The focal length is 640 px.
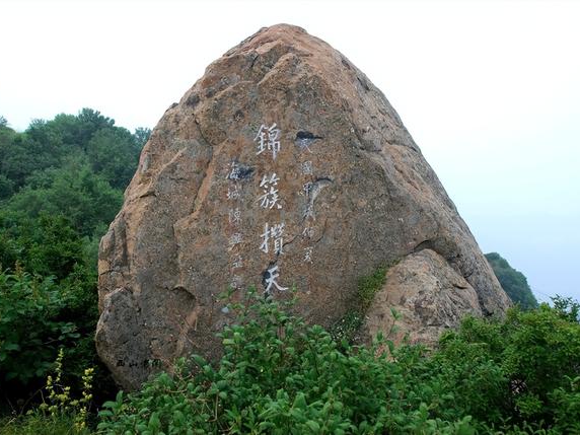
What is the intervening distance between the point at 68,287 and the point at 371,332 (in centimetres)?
296

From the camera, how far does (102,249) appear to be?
5452 mm

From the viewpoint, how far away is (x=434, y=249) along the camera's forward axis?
220 inches

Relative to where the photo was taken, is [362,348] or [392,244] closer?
[362,348]

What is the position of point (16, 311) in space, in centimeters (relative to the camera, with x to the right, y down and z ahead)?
(-216, 75, 500)

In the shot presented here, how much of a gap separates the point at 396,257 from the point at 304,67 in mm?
1774

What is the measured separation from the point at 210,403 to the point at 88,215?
41.0ft

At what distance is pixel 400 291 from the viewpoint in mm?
5094

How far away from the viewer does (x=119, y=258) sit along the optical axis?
533 centimetres

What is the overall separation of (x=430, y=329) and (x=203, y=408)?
244cm

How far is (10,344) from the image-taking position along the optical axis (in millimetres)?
4886

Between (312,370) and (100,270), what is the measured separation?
3.00 meters

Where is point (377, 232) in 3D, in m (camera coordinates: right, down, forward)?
(0.73, 0.13, 5.29)

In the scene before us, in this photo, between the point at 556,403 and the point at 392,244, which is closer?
the point at 556,403

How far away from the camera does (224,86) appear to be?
218 inches

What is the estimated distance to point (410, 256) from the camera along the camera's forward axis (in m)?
5.35

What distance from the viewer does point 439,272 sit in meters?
5.34

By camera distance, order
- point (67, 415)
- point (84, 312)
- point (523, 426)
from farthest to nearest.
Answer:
point (84, 312), point (67, 415), point (523, 426)

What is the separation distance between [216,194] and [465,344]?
259 centimetres

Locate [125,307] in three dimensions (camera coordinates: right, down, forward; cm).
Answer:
(-134, 73, 515)

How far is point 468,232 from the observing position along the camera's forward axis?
261 inches

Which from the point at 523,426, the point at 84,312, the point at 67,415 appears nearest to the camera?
the point at 523,426

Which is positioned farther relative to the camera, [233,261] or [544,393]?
[233,261]
